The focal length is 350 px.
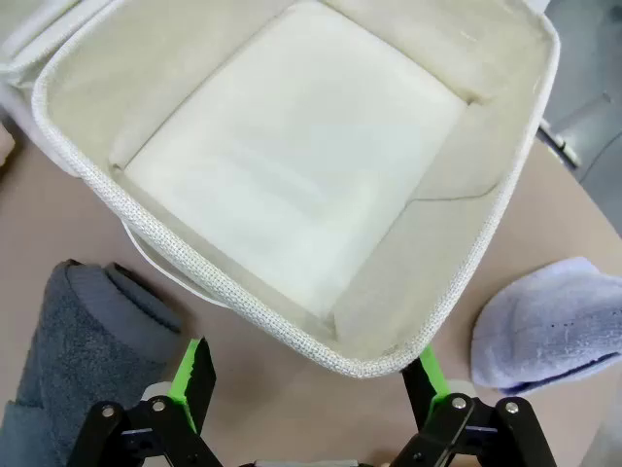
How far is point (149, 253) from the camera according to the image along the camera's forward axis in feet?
0.80

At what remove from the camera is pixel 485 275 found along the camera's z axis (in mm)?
285

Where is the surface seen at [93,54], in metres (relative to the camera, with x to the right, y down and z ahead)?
(-0.117, -0.101, 0.145)

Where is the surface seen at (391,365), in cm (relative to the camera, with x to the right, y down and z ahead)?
(2.9, 4.5, 12.2)

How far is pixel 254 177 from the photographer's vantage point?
0.867 ft

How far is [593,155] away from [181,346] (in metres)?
1.93

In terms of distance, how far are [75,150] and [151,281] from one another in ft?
0.46

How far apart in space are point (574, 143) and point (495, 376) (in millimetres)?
1758

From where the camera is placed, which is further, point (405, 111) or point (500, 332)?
point (405, 111)

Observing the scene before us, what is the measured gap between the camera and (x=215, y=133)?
0.27 metres

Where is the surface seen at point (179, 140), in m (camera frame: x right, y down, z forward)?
(-0.105, -0.080, 0.258)

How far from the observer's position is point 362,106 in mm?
291

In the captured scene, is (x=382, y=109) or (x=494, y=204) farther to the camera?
(x=382, y=109)

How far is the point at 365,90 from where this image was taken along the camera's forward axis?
29.5cm

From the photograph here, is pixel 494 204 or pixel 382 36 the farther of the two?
pixel 382 36

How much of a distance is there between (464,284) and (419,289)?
0.03m

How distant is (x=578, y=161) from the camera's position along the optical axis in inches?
55.39

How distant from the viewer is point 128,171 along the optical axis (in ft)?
0.81

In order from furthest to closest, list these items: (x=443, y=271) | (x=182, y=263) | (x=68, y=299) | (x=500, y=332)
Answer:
1. (x=500, y=332)
2. (x=68, y=299)
3. (x=443, y=271)
4. (x=182, y=263)

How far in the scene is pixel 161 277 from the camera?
243 millimetres

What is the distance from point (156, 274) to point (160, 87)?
0.450 feet

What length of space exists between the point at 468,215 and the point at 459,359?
0.16 meters

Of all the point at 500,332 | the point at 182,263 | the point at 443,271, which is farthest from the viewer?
the point at 500,332
